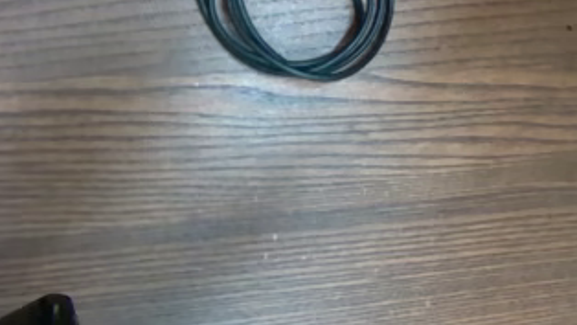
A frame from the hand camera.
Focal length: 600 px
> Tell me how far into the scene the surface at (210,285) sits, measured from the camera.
31.6 cm.
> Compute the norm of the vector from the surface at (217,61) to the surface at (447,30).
12.8 cm.
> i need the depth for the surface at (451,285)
34.1 cm.
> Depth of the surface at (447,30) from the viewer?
32.4 cm.
